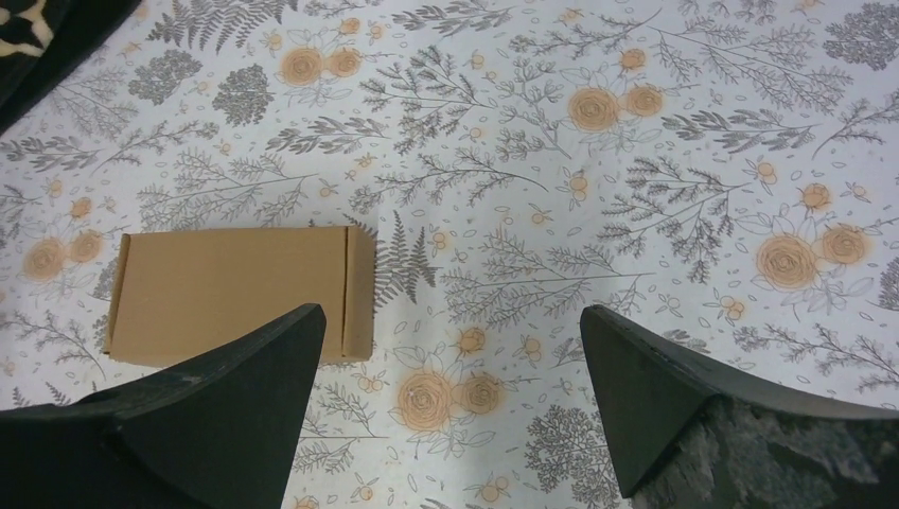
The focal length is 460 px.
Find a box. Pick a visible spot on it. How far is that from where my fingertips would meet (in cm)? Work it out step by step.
Where the fingertips would meet: at (451, 316), depth ≈ 14.9 cm
Box: at (207, 283), depth ≈ 32.3 cm
Forward = object depth - fingertip depth = 32.3 - 14.9 = 17.4 cm
Right of the fingertips ≈ -17.4 cm
Down from the fingertips ≈ -0.1 cm
Distance = √(forward² + right² + down²) = √(17.4² + (-17.4)² + (-0.1)²) = 24.6 cm
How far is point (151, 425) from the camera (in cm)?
6.6
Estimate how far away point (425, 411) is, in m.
0.336
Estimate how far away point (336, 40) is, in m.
0.418
